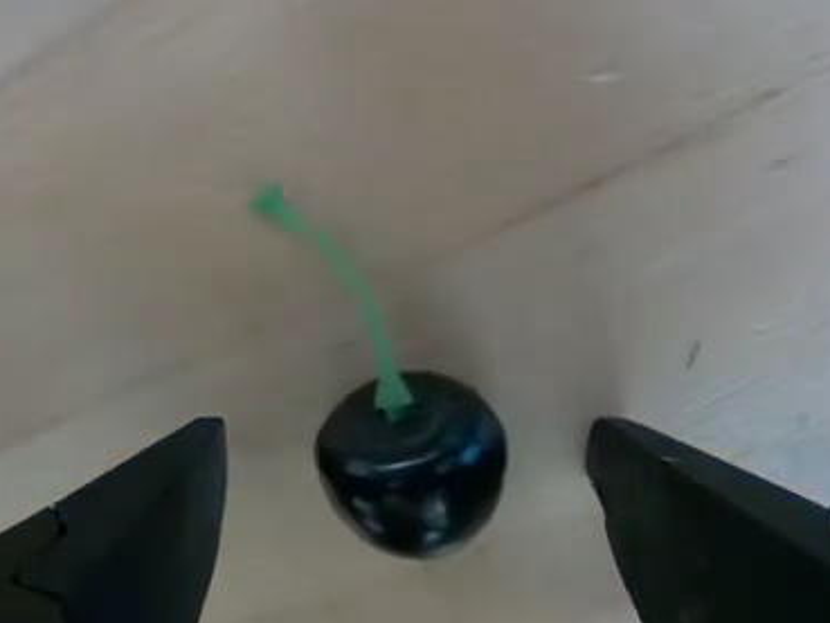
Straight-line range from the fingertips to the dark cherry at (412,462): 0.8 centimetres.
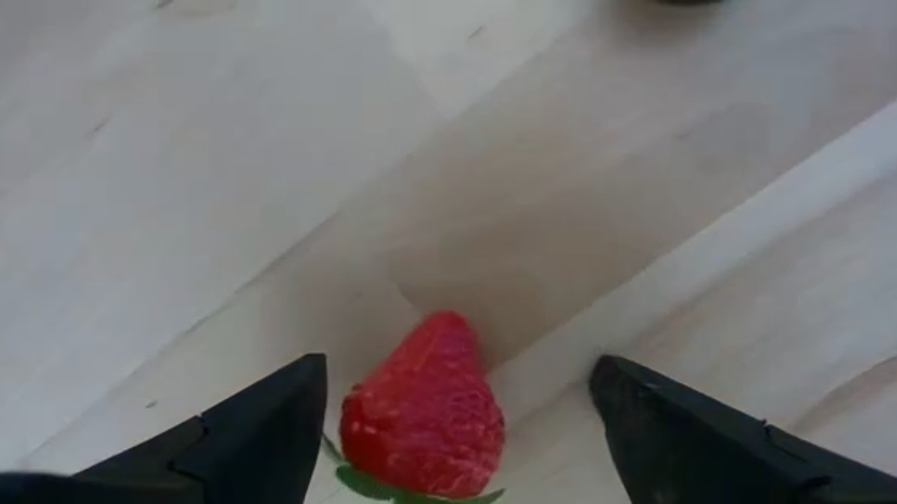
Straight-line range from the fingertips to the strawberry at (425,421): 2.0 centimetres.
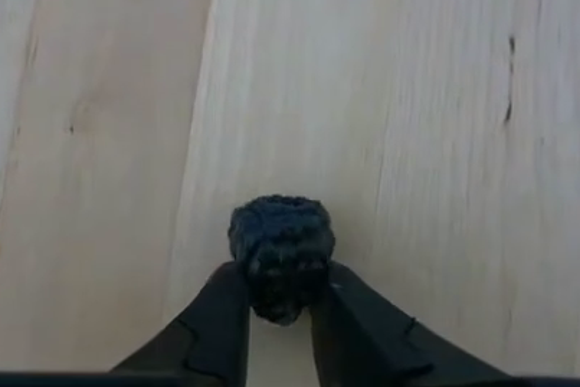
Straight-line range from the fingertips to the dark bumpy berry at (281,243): 2.4 centimetres.
